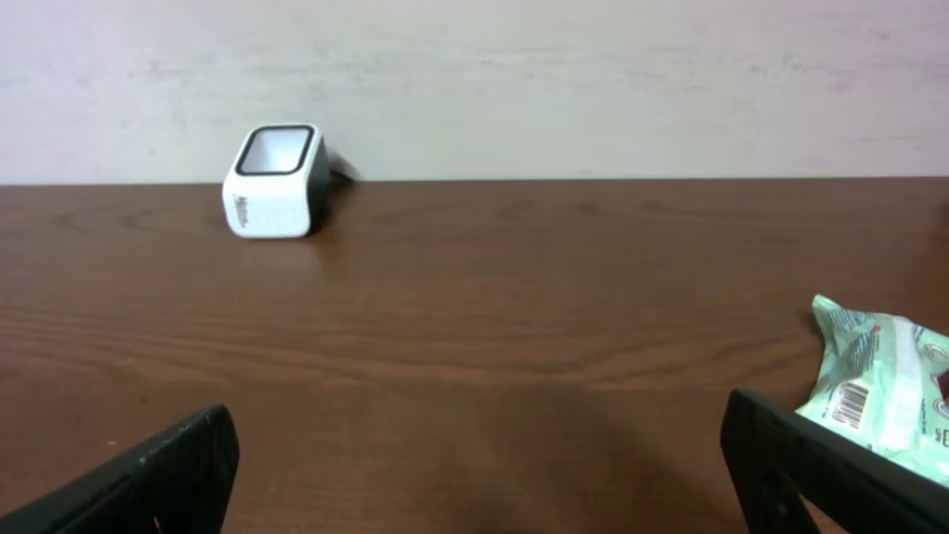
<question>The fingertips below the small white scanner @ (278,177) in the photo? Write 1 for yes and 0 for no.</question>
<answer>1.</answer>
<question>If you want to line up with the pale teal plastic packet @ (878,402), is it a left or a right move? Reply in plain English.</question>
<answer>To line up with the pale teal plastic packet @ (878,402), the gripper must shift right.</answer>
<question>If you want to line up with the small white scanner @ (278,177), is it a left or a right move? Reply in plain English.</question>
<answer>To line up with the small white scanner @ (278,177), the gripper must shift left.</answer>
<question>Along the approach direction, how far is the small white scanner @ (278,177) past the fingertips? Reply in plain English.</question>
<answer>Looking down the gripper's axis, the fingertips are behind the small white scanner @ (278,177) by 0.384 m.</answer>
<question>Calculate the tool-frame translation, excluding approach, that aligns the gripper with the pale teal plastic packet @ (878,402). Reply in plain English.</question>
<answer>The sideways and vertical offset from the gripper's axis to the pale teal plastic packet @ (878,402) is 0.221 m right and 0.105 m down.</answer>
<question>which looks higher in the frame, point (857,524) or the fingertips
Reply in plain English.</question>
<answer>In the frame, the fingertips appear higher than point (857,524).</answer>
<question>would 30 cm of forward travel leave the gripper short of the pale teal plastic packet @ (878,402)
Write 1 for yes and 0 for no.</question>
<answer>0</answer>
